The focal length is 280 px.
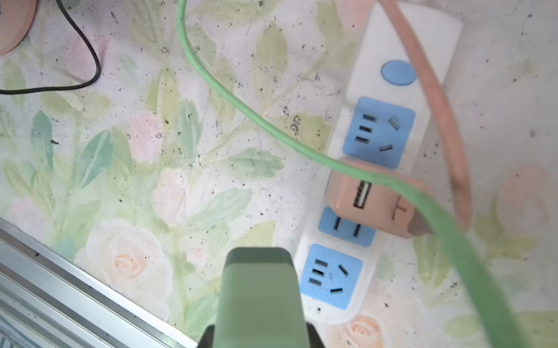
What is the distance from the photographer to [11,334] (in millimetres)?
243

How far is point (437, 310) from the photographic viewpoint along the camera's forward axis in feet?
0.669

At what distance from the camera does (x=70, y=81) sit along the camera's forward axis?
0.221m

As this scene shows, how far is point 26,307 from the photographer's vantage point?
0.242m

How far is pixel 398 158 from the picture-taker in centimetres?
17.1

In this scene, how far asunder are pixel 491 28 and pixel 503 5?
1.4 cm

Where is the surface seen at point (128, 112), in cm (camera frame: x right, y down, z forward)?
(-12.4, -4.6, 21.7)

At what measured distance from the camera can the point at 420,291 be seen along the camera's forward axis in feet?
0.670

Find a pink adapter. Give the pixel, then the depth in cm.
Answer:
[364, 195], 13.0 cm

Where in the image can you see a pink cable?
(423, 71)

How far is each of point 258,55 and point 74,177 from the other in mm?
184

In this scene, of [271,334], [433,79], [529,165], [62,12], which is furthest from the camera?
[62,12]

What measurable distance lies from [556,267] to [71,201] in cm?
36.9

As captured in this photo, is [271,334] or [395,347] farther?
[395,347]

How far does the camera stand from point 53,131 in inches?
8.88

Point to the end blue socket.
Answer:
(329, 276)

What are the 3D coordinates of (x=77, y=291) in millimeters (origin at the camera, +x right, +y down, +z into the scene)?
(-186, 101, 237)

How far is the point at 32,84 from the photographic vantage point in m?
0.225

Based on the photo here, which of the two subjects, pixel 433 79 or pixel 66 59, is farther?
pixel 66 59

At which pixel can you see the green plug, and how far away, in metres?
(259, 306), 0.080 metres

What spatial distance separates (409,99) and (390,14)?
47 millimetres
